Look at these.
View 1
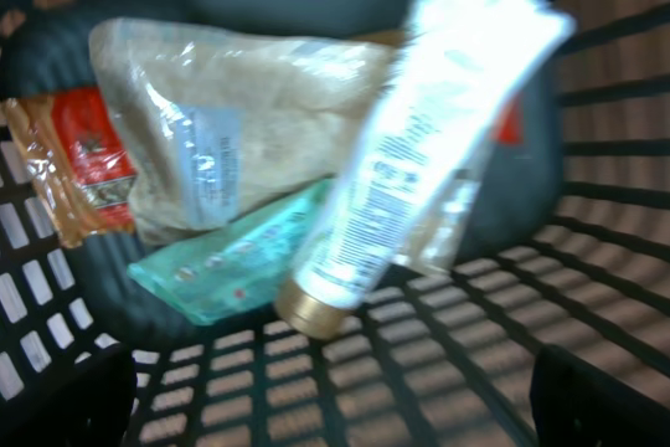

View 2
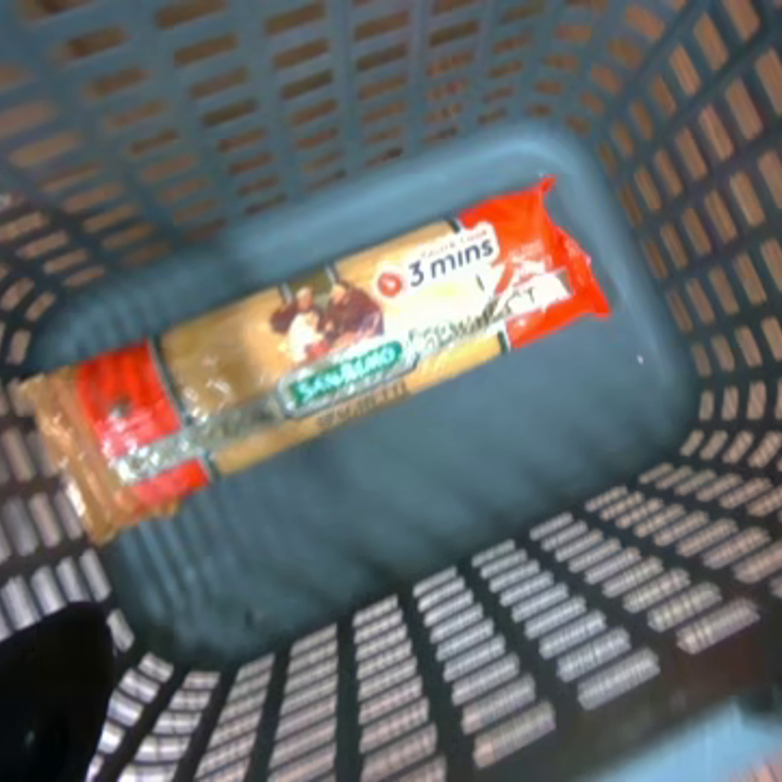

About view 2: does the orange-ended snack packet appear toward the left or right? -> Left.
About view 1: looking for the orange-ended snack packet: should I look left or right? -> Left.
